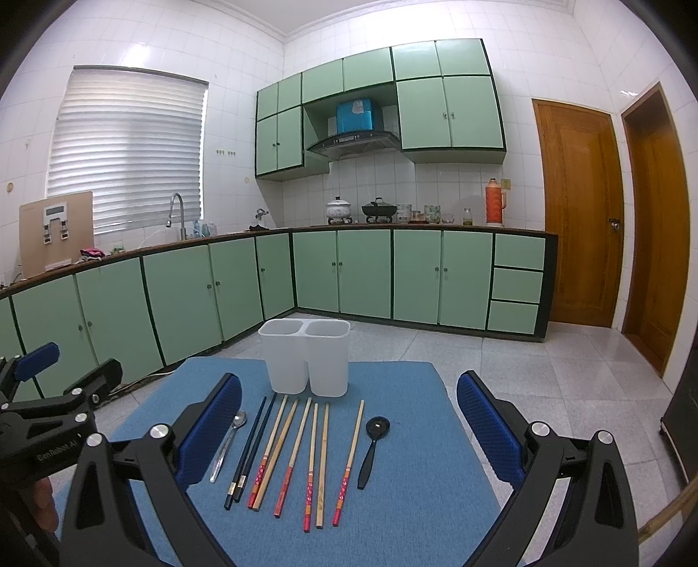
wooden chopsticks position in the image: (311, 460)
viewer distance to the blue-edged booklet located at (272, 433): Can't see any blue-edged booklet.
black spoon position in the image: (371, 449)
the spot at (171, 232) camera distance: 1724 millimeters.
